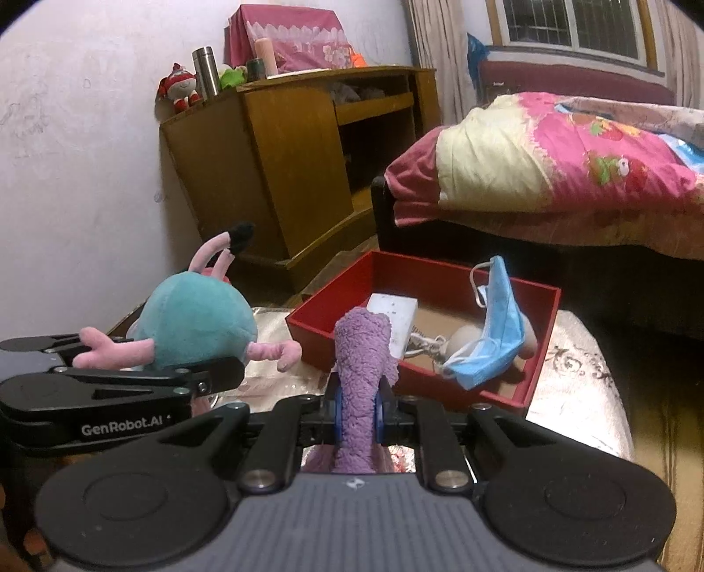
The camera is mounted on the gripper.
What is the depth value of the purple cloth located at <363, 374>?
roughly 4.8 inches
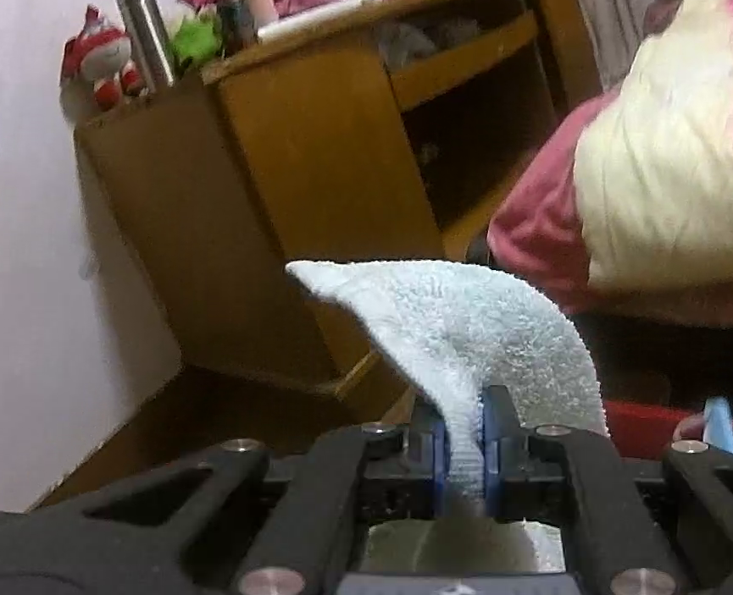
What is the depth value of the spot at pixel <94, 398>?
roughly 44.3 inches
